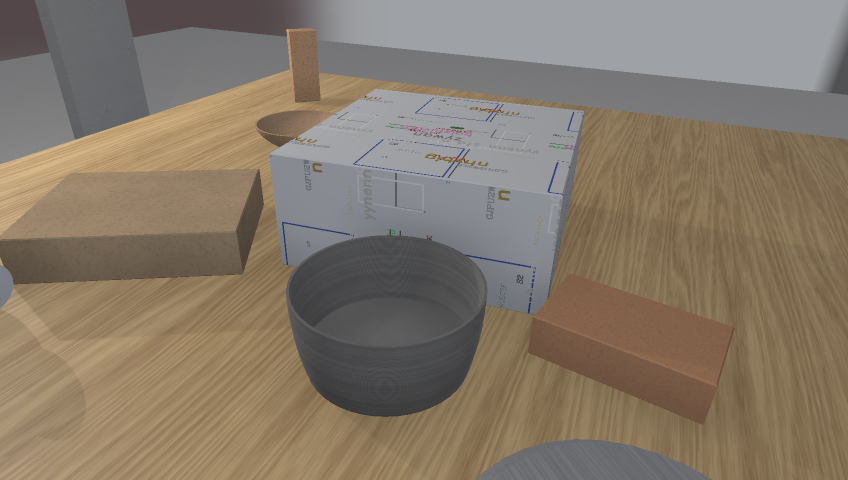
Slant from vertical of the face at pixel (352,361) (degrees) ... 3
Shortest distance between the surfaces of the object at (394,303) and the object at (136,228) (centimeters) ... 7.9
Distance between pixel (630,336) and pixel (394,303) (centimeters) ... 13.5
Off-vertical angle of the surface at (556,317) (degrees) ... 89
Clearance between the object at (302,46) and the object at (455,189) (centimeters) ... 27.4
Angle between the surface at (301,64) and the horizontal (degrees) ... 90
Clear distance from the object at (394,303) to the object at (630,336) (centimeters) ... 2.8
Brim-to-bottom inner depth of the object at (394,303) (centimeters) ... 4.1
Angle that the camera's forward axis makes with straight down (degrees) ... 61
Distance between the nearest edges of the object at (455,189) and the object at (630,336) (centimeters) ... 0.6
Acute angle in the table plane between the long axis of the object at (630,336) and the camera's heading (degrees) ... 57
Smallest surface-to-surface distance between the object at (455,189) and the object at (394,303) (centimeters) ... 1.3
